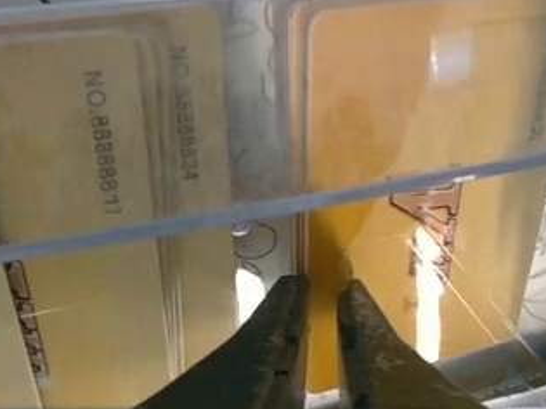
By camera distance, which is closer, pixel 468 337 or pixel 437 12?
pixel 437 12

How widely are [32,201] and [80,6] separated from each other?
3.2 centimetres

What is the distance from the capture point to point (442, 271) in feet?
0.551

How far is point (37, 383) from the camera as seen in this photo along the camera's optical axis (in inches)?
5.76

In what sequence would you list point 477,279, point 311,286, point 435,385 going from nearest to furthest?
point 435,385 < point 311,286 < point 477,279

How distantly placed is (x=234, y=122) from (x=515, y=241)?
3.19 inches

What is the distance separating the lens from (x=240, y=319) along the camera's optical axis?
0.500 ft

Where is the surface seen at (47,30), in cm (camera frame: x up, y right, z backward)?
(2.6, -3.4, -11.6)

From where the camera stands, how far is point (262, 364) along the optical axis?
0.097m

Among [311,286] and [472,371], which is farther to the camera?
[472,371]

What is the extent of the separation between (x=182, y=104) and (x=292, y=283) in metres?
0.039

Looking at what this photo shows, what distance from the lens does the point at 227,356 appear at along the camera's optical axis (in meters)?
0.101

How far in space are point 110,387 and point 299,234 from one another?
0.048 meters

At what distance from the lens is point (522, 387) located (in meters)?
0.193

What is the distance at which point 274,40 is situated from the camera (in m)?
0.127

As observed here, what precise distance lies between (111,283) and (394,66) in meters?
0.065

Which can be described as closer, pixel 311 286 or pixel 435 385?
pixel 435 385

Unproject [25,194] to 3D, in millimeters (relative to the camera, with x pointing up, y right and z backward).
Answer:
(2, -39, -123)

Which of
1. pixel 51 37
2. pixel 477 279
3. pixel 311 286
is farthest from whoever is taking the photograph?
pixel 477 279

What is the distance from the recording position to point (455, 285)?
0.565 feet

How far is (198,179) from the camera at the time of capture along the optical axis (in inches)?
5.11

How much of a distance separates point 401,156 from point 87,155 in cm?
5.6

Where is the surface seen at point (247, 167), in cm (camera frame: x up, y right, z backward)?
(0.7, -0.4, -13.2)
